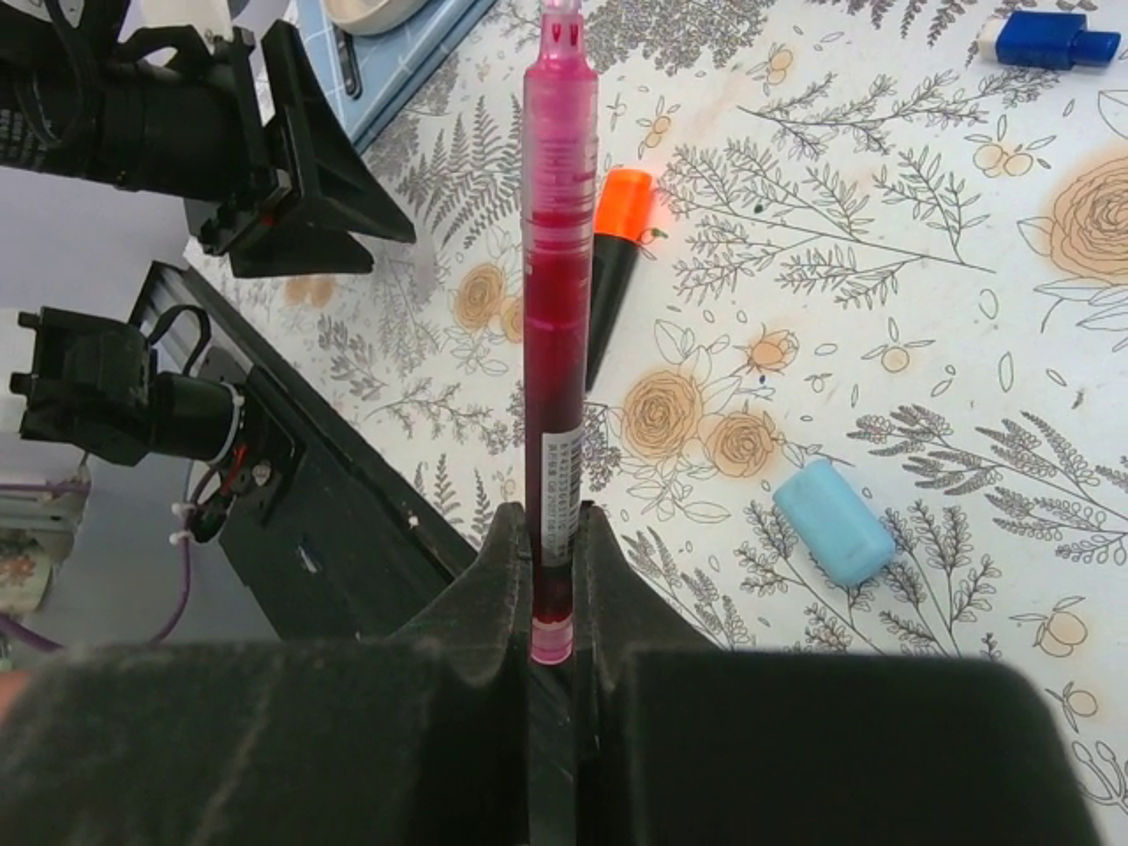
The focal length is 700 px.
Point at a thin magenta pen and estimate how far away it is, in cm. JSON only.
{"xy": [561, 83], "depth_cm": 8.1}
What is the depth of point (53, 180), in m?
0.65
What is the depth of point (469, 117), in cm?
43.8
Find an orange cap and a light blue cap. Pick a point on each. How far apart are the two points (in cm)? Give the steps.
Orange cap: pixel (624, 203), depth ≈ 32.0 cm
Light blue cap: pixel (829, 515), depth ≈ 23.1 cm
Offset in the image plane ≈ 14.7 cm
Depth offset = 32.0 − 23.1 = 8.9 cm
Straight-line distance = √(offset in the image plane² + depth offset²) = √(14.7² + 8.9²) = 17.2 cm
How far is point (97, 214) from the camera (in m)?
0.69
